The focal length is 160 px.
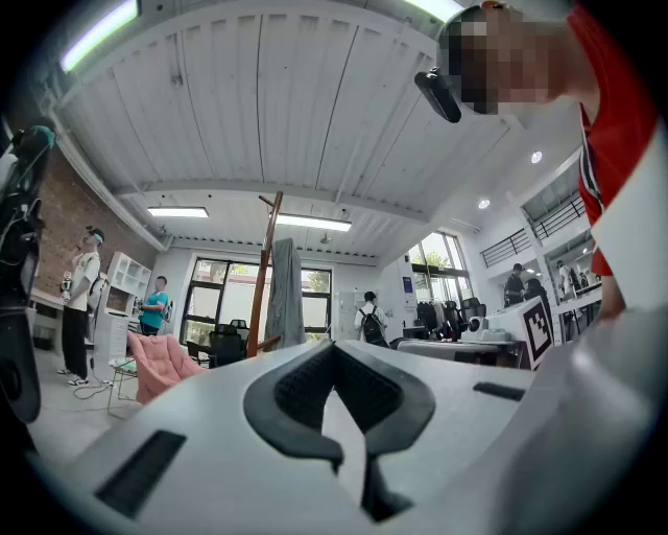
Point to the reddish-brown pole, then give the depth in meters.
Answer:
[261,277], 0.554 meters

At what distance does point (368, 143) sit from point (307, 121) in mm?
707

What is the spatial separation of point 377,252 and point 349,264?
0.817 metres

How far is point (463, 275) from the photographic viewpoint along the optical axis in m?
4.602

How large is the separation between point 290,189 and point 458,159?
7.451ft

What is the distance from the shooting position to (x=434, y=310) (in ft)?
12.824

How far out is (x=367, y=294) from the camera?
260.4cm

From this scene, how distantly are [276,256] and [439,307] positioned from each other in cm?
487.2

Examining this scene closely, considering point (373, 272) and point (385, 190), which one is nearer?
point (385, 190)

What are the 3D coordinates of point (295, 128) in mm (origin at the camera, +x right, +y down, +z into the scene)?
(-393, -1432, 1306)

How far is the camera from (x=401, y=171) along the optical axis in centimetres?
182.6

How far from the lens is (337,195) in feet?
6.728

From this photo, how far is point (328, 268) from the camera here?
159.33 inches

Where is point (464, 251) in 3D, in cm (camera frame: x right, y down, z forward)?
(468.4, -51.0, 465.9)

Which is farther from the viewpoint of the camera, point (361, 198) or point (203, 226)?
point (203, 226)

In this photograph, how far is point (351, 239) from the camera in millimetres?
3467

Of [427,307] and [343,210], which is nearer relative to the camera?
[343,210]

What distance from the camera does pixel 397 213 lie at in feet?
7.721

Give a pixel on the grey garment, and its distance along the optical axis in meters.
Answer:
(283,296), 0.560 meters

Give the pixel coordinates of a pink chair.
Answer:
(159, 365)
